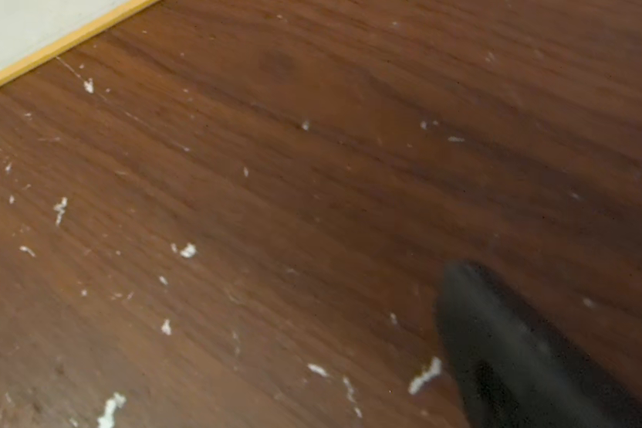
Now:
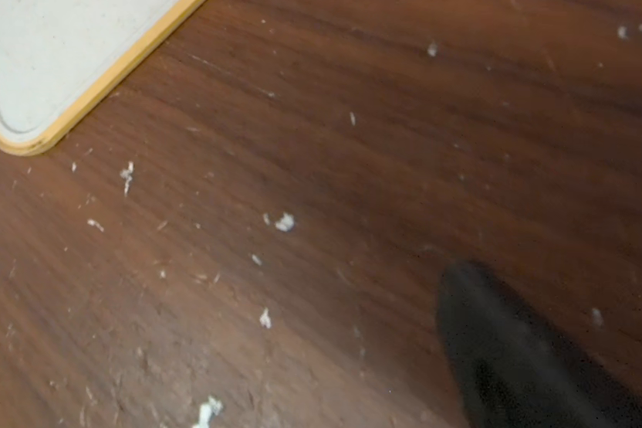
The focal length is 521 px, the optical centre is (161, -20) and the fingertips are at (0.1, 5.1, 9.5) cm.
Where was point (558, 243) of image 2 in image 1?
[374, 268]
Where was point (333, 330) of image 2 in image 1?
[217, 334]
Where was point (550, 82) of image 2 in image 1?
[378, 155]
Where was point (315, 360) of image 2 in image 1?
[201, 358]
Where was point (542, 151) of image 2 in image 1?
[369, 203]
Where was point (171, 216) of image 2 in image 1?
[96, 244]
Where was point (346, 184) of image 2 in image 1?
[236, 221]
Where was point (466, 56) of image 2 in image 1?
[327, 131]
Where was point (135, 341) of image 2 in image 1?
[55, 350]
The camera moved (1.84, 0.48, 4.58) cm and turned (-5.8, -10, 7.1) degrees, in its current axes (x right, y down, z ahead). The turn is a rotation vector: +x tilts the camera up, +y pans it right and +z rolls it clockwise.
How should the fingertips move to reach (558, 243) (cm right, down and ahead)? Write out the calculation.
In image 1: (374, 268)
Lens distortion: small, but non-square pixels can throw off triangulation
Estimated depth ≈ 11.9 cm
Right of the camera ≈ 9.1 cm
Down from the camera ≈ 5.6 cm
From the fingertips = (right, down, depth) − fingertips = (9.1, 5.6, 11.9) − (0.1, 5.1, 9.5) = (9.0, 0.5, 2.4) cm
Would the fingertips close on that exact spot? no
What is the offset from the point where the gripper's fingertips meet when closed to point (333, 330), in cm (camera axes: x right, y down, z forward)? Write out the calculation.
In image 1: (217, 334)
Lens distortion: small
Corrected for the turn = (217, 334) rotated by (5.8, 10, -7.1) degrees = (345, 259)
Disparity in y = 259 − 330 = -71 px
Pixels from centre = 259 − (-20) = 279 px
Depth = (focal length × move down − pixels from centre × move ahead) / disparity = (521 × 0.48 − 279 × 4.58) / (-71) = (250.08 − 1277.82) / (-71) = -1027.74 / (-71) = 14.5 cm
Right of the camera ≈ 4.8 cm
Down from the camera ≈ 9.1 cm
From the fingertips = (right, down, depth) − fingertips = (4.8, 9.1, 14.5) − (0.1, 5.1, 9.5) = (4.7, 4.0, 5.0) cm
Would the fingertips close on that exact spot? no
